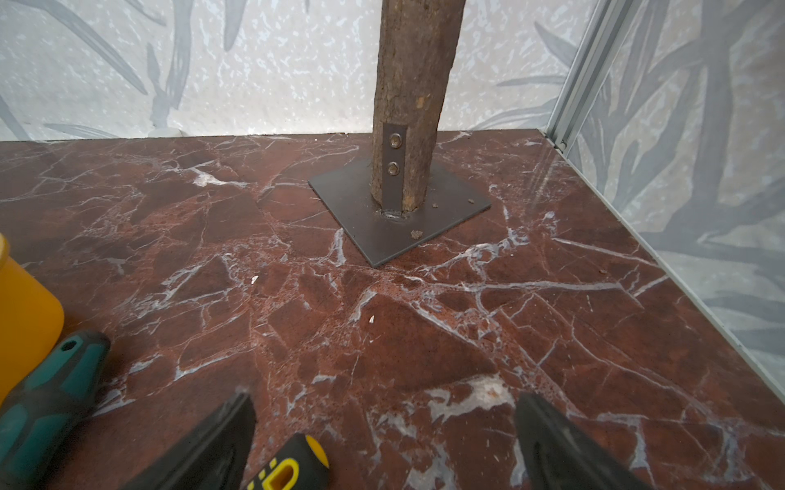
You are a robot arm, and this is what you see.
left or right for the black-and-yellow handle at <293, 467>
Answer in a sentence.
Aligning the TCP with the black-and-yellow handle at <293, 467> requires a shift to the left.
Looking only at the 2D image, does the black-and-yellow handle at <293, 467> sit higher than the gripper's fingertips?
No.
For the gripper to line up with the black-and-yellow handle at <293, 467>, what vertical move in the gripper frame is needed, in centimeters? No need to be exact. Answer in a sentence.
Viewed through the wrist-mounted camera, the black-and-yellow handle at <293, 467> is displaced vertically from the gripper's boresight by 5 centimeters down.
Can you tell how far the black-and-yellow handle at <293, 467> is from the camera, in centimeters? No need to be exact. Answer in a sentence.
Measured from the camera, the black-and-yellow handle at <293, 467> is 12 centimeters away.
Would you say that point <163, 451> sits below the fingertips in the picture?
Yes.
